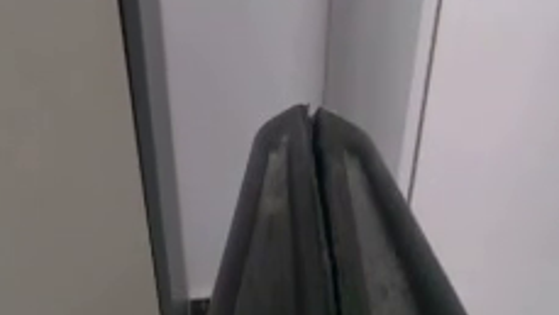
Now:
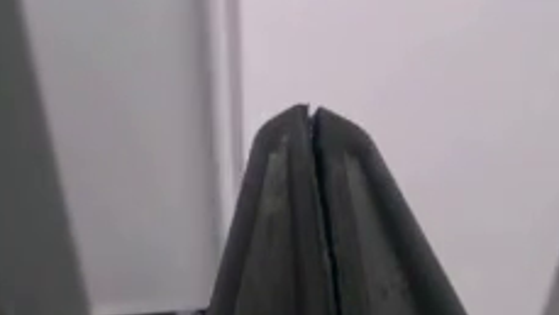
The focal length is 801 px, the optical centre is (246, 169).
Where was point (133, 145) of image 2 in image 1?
[249, 126]
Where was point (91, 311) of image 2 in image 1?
[189, 292]
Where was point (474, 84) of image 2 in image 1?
out of view
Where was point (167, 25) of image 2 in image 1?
[296, 8]
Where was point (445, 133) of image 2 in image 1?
out of view
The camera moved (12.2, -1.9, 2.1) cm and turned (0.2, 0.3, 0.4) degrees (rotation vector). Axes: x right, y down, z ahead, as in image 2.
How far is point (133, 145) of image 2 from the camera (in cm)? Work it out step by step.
In image 1: (249, 126)
Lens distortion: small
Corrected for the turn = (249, 126) rotated by (-0.2, -0.3, -0.4) degrees = (245, 129)
Parallax in x = 245 - 133 = 112 px
Pixels from centre = 245 - 246 = -1 px
Depth = (focal length * move right - pixels from centre * move ahead) / parallax = (801 * 12.2 - (-1) * 2.1) / 112 = (9772.2 - (-2.1)) / 112 = 9774.3 / 112 = 87.3 cm
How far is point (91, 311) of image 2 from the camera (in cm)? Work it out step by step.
In image 1: (189, 292)
Lens distortion: small
Corrected for the turn = (189, 292) rotated by (-0.2, -0.3, -0.4) degrees = (186, 295)
Parallax in x = 186 - 91 = 95 px
Pixels from centre = 186 - 246 = -60 px
Depth = (focal length * move right - pixels from centre * move ahead) / parallax = (801 * 12.2 - (-60) * 2.1) / 95 = (9772.2 - (-126)) / 95 = 9898.2 / 95 = 104.2 cm
